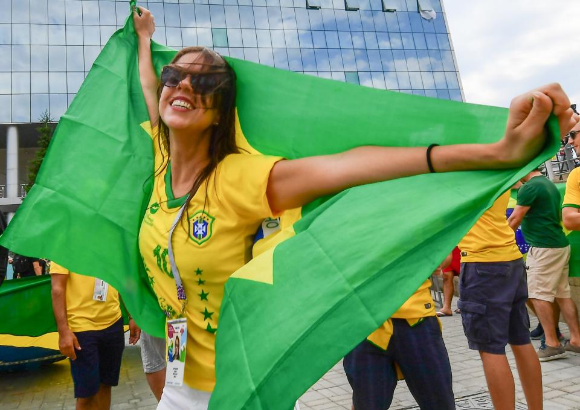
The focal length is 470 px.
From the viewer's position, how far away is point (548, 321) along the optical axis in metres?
5.04

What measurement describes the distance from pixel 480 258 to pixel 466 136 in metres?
2.37

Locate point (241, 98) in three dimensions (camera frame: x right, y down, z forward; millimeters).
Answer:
(-207, -456, 2018)

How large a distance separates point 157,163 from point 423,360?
69.0 inches

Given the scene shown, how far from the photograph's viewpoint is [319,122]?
1814 millimetres

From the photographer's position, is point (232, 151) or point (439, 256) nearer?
point (439, 256)

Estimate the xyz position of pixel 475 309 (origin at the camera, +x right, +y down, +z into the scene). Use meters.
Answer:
(1.34, 0.75, 3.40)

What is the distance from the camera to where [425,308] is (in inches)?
107

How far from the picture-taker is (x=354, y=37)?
40.2 m

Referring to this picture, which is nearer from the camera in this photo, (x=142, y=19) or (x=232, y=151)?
(x=232, y=151)

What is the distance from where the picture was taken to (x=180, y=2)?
35.8 m

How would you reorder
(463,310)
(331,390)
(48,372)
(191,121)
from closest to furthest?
(191,121)
(463,310)
(331,390)
(48,372)

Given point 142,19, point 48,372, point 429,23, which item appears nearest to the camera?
point 142,19

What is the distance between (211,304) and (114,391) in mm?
4849

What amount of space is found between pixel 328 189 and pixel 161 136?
3.19 ft

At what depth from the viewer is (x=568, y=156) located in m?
8.72

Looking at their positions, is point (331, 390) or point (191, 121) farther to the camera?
point (331, 390)

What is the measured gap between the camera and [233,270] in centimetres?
174

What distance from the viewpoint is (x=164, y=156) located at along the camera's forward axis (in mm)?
2162

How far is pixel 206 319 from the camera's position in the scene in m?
1.81

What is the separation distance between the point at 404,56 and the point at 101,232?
42.9 metres

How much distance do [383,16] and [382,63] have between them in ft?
13.8

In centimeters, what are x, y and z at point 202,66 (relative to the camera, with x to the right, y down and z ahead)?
(-35, -55, 188)
